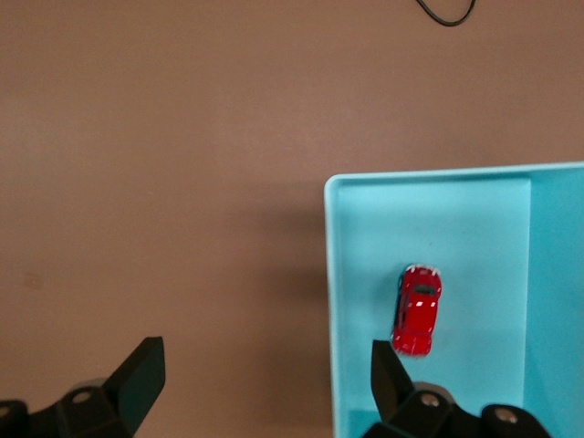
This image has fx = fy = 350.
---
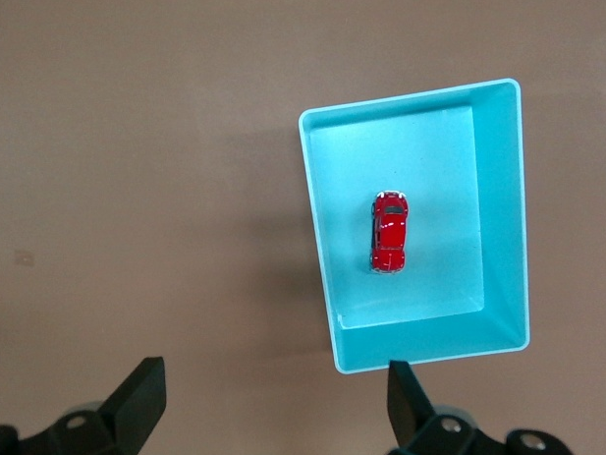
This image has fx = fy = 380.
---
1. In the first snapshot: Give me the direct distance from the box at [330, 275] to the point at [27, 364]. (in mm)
about 496 millimeters
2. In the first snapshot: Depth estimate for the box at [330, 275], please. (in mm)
about 343 millimeters
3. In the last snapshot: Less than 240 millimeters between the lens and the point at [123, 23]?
nope
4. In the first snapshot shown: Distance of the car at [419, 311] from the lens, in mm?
about 397 millimeters
